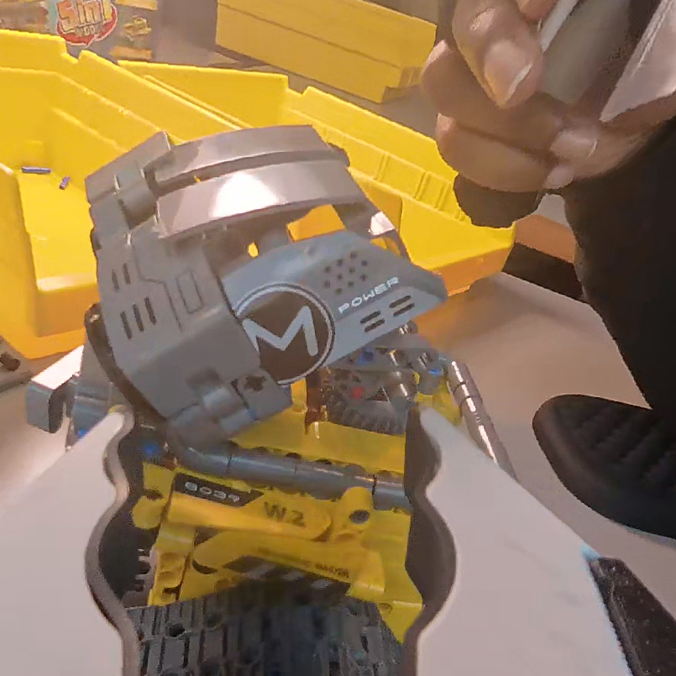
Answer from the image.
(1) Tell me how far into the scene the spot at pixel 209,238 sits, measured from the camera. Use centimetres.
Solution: I'd estimate 14.3cm.
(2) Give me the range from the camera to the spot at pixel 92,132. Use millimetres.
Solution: Depth: 584mm.
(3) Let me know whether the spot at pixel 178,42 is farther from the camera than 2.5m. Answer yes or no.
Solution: no
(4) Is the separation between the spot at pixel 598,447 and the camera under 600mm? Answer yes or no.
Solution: yes
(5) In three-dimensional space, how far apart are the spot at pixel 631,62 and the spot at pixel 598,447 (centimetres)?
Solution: Straight line: 30.0cm.
